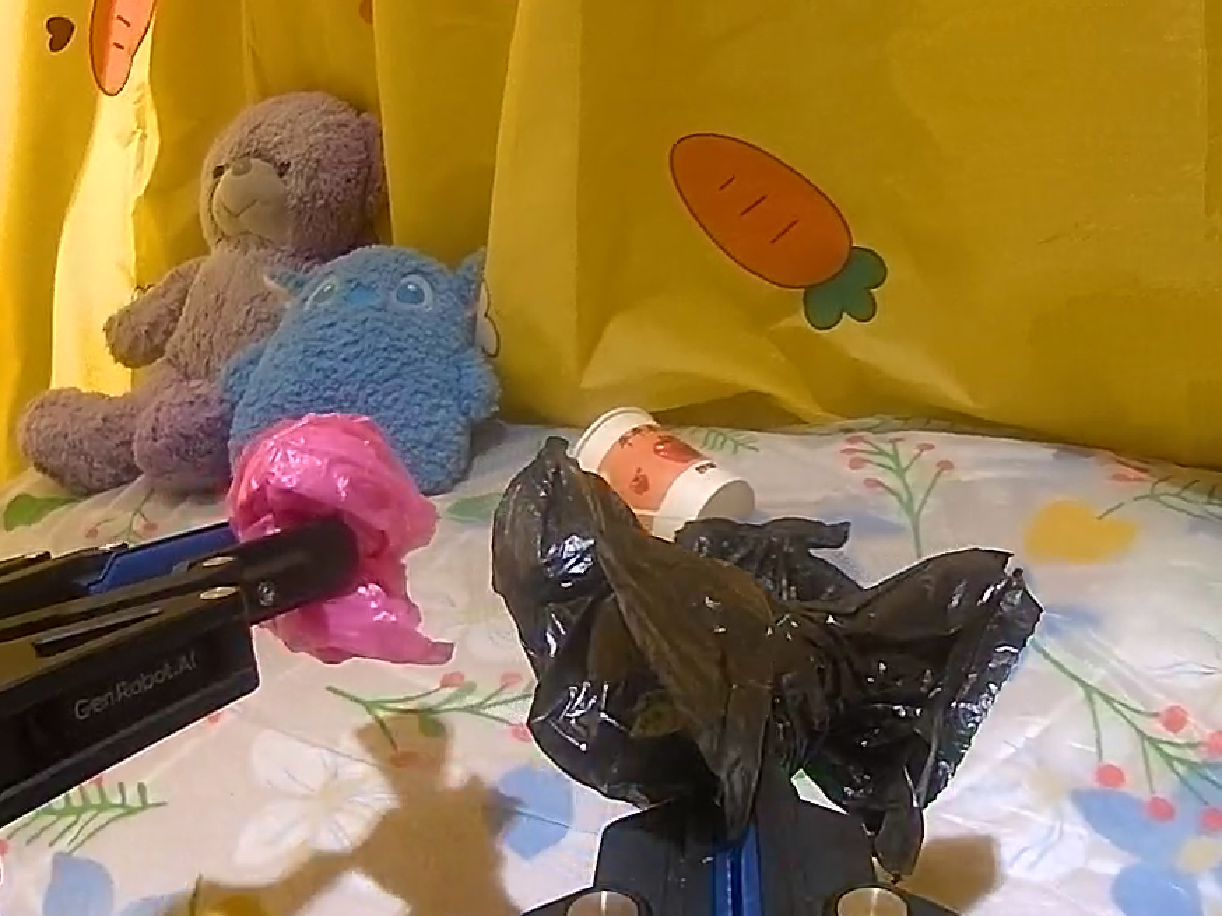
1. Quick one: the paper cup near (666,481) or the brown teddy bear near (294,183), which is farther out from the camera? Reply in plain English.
The brown teddy bear is further away.
